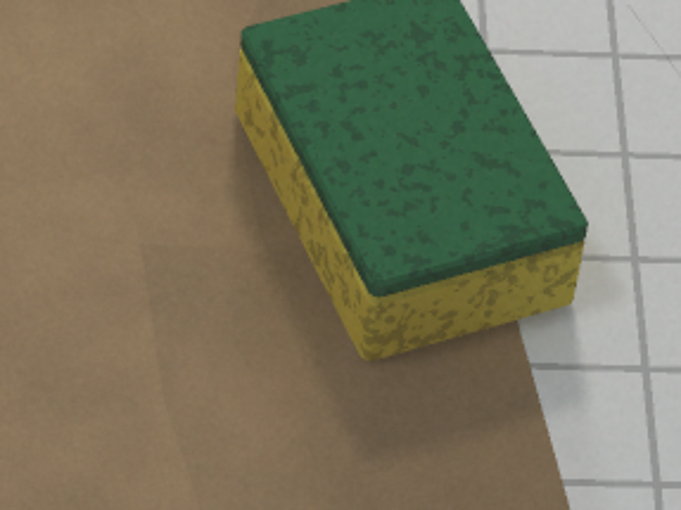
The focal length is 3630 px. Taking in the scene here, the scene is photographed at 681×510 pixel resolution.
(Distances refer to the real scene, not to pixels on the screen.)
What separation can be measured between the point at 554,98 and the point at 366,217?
9.2 centimetres

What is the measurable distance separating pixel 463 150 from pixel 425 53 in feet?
0.106

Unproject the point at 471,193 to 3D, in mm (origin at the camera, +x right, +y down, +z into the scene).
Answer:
(31, -15, 865)

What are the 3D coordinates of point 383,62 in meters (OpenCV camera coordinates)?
(0.010, -0.047, 0.889)

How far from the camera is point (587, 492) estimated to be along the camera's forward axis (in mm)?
851

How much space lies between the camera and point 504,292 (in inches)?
34.17

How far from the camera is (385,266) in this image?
84.9 centimetres

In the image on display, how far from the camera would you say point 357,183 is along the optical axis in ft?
2.835

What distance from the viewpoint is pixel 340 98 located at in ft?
2.890

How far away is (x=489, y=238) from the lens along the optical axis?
0.856 meters

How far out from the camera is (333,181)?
2.835ft

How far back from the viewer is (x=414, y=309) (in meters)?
0.858

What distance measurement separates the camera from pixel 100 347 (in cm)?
86.7

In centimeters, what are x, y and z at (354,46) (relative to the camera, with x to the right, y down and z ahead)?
(0.4, -5.1, 89.2)

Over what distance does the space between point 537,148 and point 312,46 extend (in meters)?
0.062
